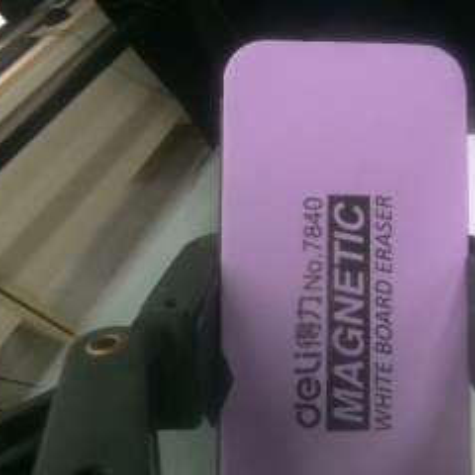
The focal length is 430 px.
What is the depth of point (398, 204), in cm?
8.7
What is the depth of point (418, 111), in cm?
8.7
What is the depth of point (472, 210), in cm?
41.6
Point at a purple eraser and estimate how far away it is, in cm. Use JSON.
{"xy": [345, 117], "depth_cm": 8.7}
